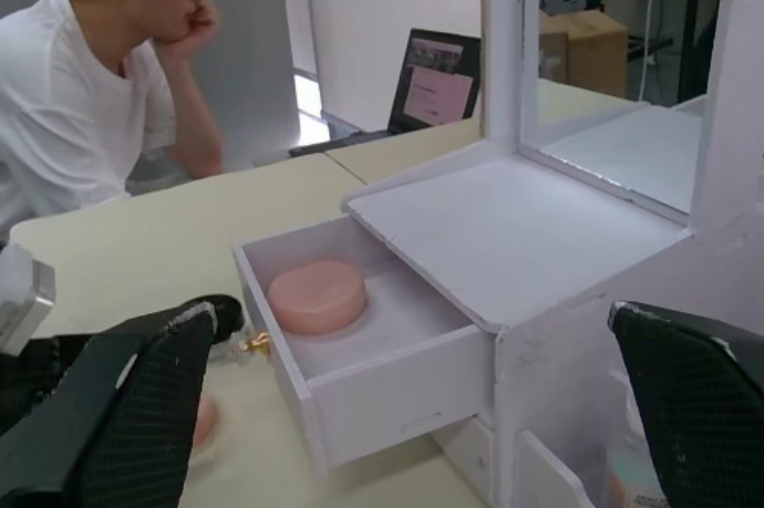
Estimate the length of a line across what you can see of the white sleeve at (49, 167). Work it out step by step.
Physical size ≈ 13.1 cm
Edge pixels: (19, 183), (99, 141)
Size in the image = √((99 - 19)² + (183 - 141)²) = 90 px
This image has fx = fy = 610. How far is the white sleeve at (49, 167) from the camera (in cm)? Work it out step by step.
Distance = focal length · physical size / size in the image = 610 · 13.1 / 90 = 88.8 cm
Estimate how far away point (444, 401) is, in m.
0.272
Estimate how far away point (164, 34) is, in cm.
93.4
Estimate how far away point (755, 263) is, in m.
0.308
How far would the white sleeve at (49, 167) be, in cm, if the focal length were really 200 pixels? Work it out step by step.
Distance = focal length · physical size / size in the image = 200 · 13.1 / 90 = 29.1 cm
